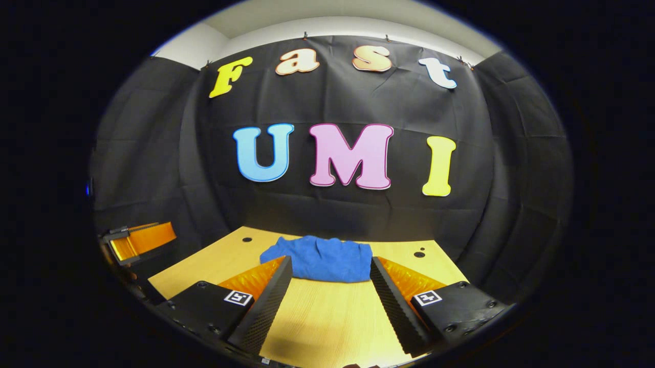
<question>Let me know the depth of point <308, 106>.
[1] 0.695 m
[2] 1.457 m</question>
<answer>1</answer>
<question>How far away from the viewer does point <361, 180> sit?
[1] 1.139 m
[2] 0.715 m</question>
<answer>2</answer>
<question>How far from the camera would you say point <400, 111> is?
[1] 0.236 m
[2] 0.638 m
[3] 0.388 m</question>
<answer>2</answer>
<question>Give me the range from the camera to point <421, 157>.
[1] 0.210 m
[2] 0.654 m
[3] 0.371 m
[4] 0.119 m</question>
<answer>2</answer>
